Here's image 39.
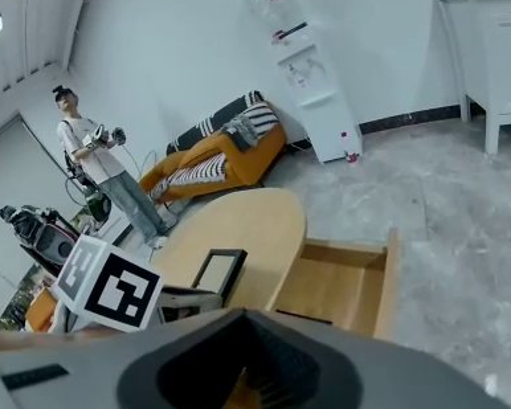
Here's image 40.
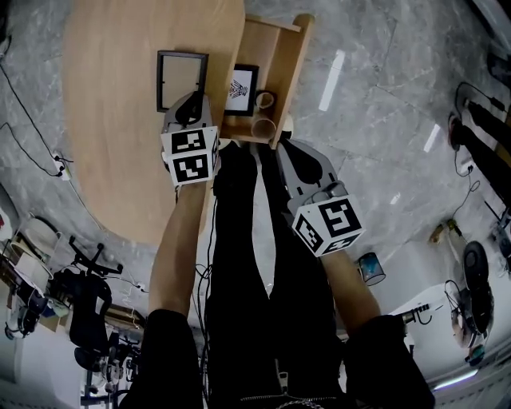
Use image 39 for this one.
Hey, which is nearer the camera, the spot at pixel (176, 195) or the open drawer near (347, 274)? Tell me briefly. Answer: The open drawer near (347, 274) is in front.
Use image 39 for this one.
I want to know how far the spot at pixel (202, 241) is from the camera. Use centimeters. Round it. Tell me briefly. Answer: Somewhere near 52 cm.
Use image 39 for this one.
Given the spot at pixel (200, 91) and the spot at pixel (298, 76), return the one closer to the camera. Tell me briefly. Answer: That's the spot at pixel (298, 76).
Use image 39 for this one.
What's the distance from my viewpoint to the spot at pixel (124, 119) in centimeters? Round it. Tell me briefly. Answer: Roughly 238 cm.
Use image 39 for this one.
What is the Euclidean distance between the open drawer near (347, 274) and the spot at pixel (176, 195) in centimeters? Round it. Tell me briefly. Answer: I'd say 183 cm.
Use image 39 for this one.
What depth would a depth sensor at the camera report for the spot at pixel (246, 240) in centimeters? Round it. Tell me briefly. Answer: Approximately 43 cm.
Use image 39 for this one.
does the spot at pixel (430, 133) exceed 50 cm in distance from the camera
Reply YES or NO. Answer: YES.
